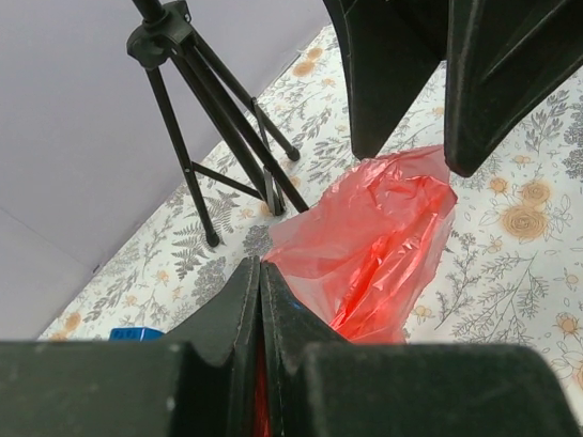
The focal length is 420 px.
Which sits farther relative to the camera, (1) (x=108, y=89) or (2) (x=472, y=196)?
(1) (x=108, y=89)

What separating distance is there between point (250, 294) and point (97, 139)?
0.558 m

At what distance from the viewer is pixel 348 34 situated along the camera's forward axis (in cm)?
23.7

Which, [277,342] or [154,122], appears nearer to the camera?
[277,342]

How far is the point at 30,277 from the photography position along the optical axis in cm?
58.4

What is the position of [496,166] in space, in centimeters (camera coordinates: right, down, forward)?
(25.2, -6.4, 53.0)

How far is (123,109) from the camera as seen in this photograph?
58.8cm

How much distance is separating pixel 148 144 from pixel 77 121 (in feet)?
0.379

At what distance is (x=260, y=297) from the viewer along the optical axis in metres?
0.107

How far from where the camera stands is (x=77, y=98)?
1.756 ft

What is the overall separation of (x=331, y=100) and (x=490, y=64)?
54.0cm

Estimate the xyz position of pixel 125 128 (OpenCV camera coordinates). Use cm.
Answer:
(-24.4, -13.2, 60.2)

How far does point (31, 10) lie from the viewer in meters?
0.459

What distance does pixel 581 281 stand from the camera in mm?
433

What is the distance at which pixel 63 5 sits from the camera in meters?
0.479

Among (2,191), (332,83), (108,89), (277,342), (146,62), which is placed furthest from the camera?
(332,83)

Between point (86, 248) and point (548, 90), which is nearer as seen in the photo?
point (548, 90)

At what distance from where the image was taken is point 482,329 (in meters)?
0.437

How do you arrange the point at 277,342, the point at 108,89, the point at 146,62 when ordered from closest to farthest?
1. the point at 277,342
2. the point at 146,62
3. the point at 108,89

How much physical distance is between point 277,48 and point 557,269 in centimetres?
56.4

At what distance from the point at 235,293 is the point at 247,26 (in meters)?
0.678

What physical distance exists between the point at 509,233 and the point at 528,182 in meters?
0.073

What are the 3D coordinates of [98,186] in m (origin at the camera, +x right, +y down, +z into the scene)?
(-0.288, -0.048, 0.608)
